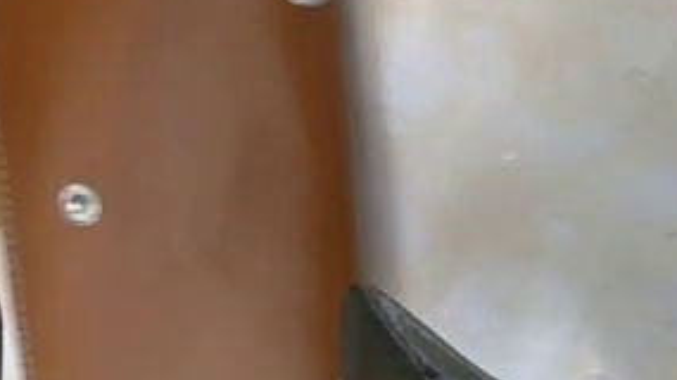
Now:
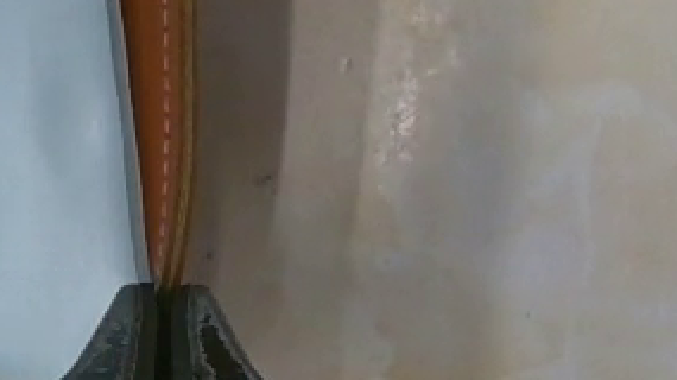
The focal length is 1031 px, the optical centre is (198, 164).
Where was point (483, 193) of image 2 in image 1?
out of view
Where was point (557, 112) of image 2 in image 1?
out of view
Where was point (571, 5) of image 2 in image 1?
out of view
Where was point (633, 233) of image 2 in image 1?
out of view
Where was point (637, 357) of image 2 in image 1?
out of view
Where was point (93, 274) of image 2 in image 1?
out of view
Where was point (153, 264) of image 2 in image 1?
out of view
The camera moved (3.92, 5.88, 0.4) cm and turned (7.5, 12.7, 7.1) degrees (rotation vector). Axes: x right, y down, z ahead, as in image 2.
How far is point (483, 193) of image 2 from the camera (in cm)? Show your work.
Match in image 1: out of view, so can't triangulate
Depth ≈ 15.6 cm
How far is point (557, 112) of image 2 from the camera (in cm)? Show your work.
Match in image 1: out of view, so can't triangulate
Depth ≈ 15.1 cm
